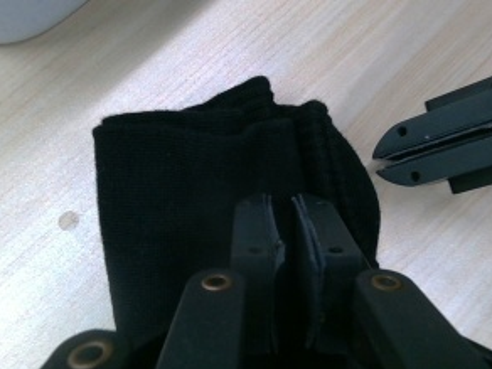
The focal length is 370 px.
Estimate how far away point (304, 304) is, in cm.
8.3
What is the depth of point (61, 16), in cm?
12.4
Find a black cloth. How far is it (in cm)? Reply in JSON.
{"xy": [187, 160], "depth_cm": 9.3}
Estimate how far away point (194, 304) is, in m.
0.06
